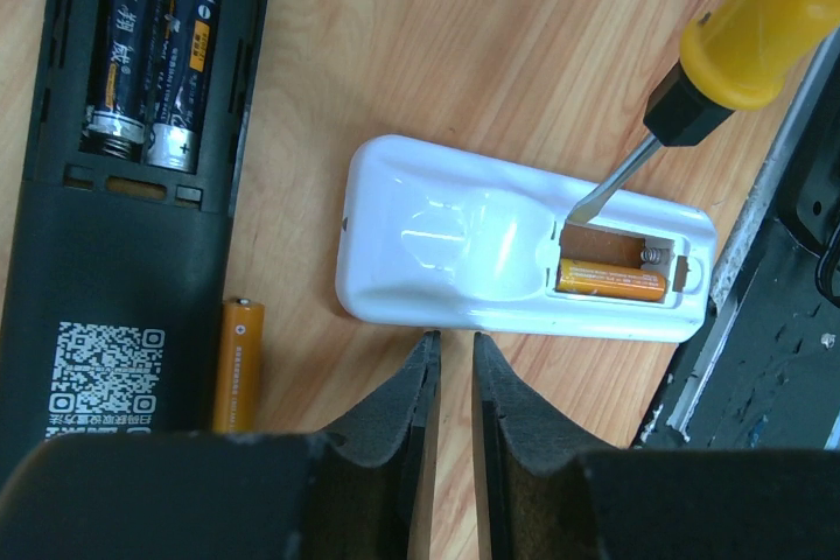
Taking max over x of the image's centre point and the black remote, which would be picked, the centre or the object? the centre
Is the black remote's pixel column index in the image lower than the white remote control's? yes
If a tool sweeps the loose orange battery located at x=237, y=364 rightward in the camera image, does the loose orange battery located at x=237, y=364 get closer to the white remote control? yes
If the image is revealed gradually from the bottom up, which of the loose orange battery located at x=237, y=364 or the white remote control appears last? the white remote control
